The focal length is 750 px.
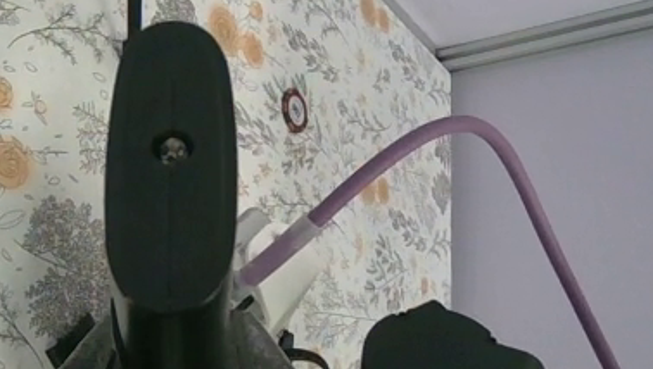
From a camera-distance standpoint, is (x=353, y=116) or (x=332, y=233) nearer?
(x=332, y=233)

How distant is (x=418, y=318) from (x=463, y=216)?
0.72 metres

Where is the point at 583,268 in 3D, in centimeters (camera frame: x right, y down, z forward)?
(29.7, 10.1, 93.4)

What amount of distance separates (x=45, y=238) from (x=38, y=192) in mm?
27

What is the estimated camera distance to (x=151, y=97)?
0.08 meters

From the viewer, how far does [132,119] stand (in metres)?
0.08

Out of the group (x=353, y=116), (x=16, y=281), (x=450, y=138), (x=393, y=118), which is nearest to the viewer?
(x=16, y=281)

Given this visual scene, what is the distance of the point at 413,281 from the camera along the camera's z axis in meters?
0.87

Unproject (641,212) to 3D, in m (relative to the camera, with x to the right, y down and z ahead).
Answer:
(0.356, 0.035, 0.925)

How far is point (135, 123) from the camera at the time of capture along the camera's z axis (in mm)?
83

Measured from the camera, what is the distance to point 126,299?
0.08 meters

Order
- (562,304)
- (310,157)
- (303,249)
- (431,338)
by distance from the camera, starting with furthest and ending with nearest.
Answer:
(562,304) → (310,157) → (303,249) → (431,338)

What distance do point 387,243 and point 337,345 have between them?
160mm

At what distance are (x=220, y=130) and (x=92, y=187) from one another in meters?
0.38

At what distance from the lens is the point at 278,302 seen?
32.4 centimetres

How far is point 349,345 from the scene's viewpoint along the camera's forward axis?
2.349 feet

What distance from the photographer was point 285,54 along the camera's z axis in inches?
26.65

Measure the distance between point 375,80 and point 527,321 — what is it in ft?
1.16

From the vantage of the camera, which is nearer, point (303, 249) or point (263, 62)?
point (303, 249)

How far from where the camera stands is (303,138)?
26.91 inches

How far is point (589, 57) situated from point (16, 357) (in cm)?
84.0

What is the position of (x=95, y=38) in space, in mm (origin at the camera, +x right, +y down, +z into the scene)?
(-147, -94, 463)

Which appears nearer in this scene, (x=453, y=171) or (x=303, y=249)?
(x=303, y=249)
